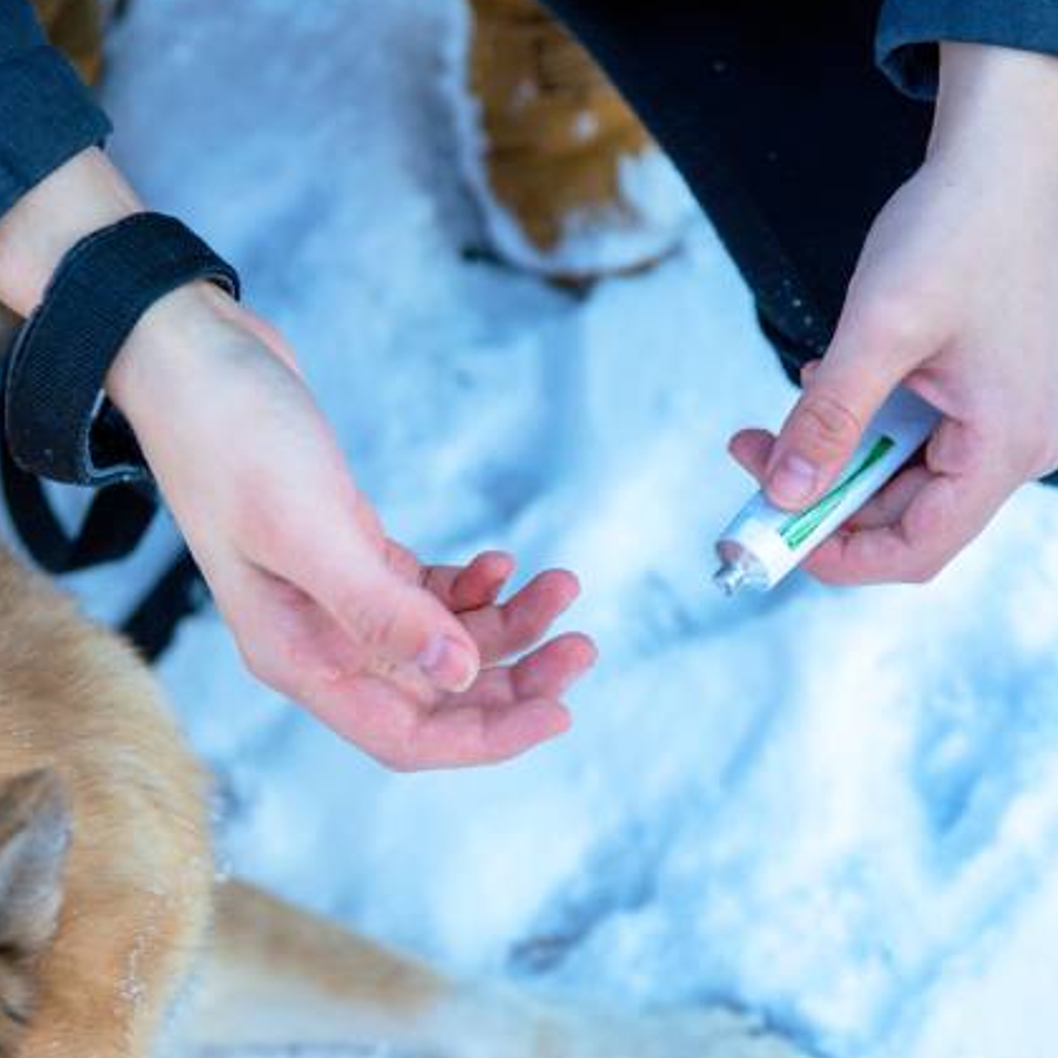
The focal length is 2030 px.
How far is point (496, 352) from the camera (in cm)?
84.1
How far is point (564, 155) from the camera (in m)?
0.84
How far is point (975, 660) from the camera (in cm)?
72.1
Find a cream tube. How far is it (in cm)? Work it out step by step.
Position in the image: (809, 529)
Edge pixels: (718, 587), (935, 410)
Size in pixels = sqrt((935 - 718)^2 + (587 - 410)^2) = 280 px
Real size: about 7.2 cm
Depth = focal length * real size / size in pixels = 2030 * 7.2 / 280 = 52.2 cm
